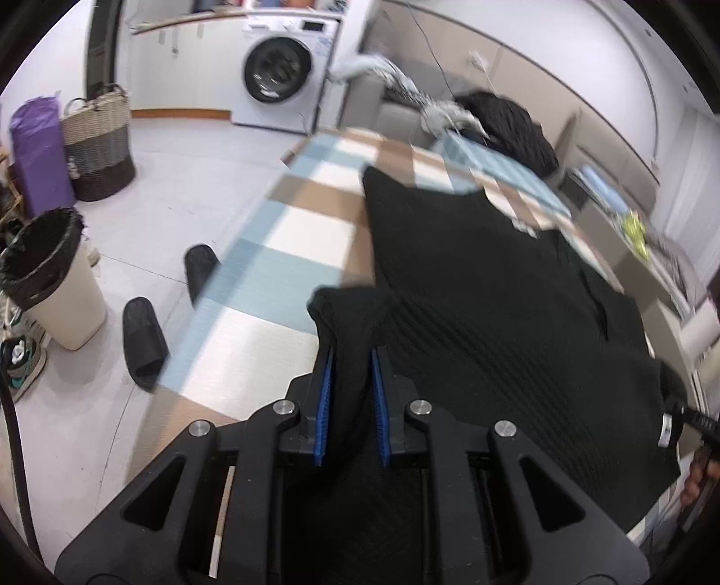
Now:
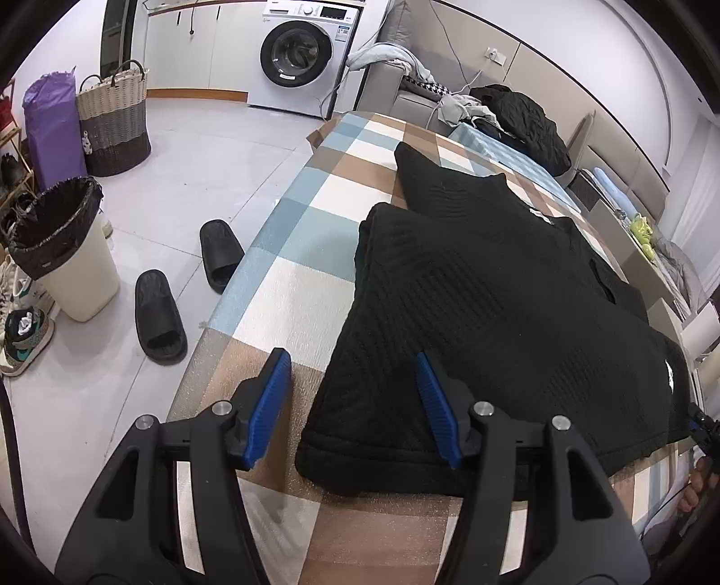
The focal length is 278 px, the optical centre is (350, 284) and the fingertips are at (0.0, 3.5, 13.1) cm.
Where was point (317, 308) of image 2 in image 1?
[268, 361]
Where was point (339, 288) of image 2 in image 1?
[290, 339]
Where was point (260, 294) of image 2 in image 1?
[210, 353]
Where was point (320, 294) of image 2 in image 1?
[270, 345]
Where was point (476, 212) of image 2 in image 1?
[453, 239]
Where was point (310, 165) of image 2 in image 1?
[270, 197]
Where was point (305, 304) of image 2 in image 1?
[255, 357]
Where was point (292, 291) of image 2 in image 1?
[241, 344]
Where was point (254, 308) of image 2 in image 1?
[204, 369]
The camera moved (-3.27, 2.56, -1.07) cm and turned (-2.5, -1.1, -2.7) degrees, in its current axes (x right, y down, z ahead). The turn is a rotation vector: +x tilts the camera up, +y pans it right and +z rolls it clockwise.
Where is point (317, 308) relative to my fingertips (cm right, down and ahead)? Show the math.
Same point in image 1: (268, 361)
Lens distortion: too large to triangulate
Depth by eye ≈ 18.4 cm
Right of the camera = (x − centre x) × depth ÷ focal length = (317 − 350) × 18.4 ÷ 278 = -2.2 cm
Down from the camera = (y − centre y) × depth ÷ focal length = (308 − 284) × 18.4 ÷ 278 = 1.6 cm
Offset = (right, down, depth) − fingertips = (-2.2, 1.6, 18.4) − (0.0, 3.5, 13.1) = (-2.2, -1.9, 5.3) cm
Between the fingers? no
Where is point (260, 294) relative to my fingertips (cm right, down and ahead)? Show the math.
Same point in image 1: (210, 353)
Lens distortion: too large to triangulate
Depth by eye ≈ 17.8 cm
Right of the camera ≈ -6.0 cm
Down from the camera ≈ 0.7 cm
Offset = (right, down, depth) − fingertips = (-6.0, 0.7, 17.8) − (0.0, 3.5, 13.1) = (-6.0, -2.8, 4.7) cm
Between the fingers? no
